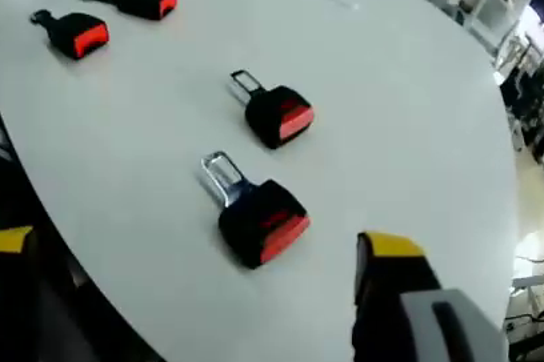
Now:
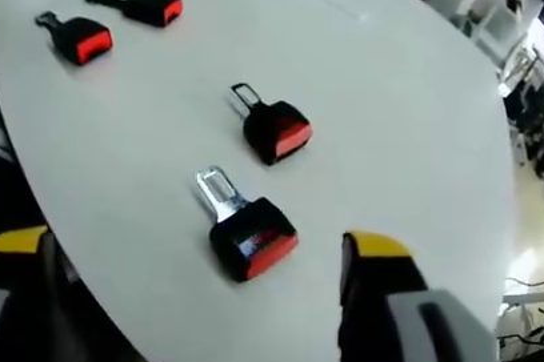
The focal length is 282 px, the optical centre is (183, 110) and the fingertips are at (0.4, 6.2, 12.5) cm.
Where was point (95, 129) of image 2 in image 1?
[95, 122]
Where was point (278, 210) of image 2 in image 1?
[286, 192]
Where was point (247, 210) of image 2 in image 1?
[255, 194]
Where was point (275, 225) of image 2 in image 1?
[285, 207]
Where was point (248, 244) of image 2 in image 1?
[259, 227]
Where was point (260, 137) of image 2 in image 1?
[262, 122]
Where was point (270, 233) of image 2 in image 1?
[280, 215]
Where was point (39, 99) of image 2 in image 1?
[37, 94]
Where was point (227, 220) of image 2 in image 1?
[235, 205]
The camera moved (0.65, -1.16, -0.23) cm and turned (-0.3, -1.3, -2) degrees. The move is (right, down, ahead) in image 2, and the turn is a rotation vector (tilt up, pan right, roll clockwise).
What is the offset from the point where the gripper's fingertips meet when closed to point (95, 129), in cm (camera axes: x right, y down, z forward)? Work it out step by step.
Match in image 1: (95, 122)
Lens distortion: too large to triangulate
Depth ≈ 24.7 cm
Right of the camera ≈ -8.0 cm
Down from the camera ≈ 1.7 cm
From the fingertips = (right, down, depth) − fingertips = (-8.0, 1.7, 24.7) − (0.4, 6.2, 12.5) = (-8.4, -4.5, 12.2) cm
Between the fingers? no
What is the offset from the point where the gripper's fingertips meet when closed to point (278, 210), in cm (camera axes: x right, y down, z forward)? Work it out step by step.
Match in image 1: (286, 192)
Lens distortion: too large to triangulate
Depth ≈ 18.0 cm
Right of the camera ≈ 6.6 cm
Down from the camera ≈ 7.0 cm
From the fingertips = (right, down, depth) − fingertips = (6.6, 7.0, 18.0) − (0.4, 6.2, 12.5) = (6.2, 0.8, 5.5) cm
Between the fingers? no
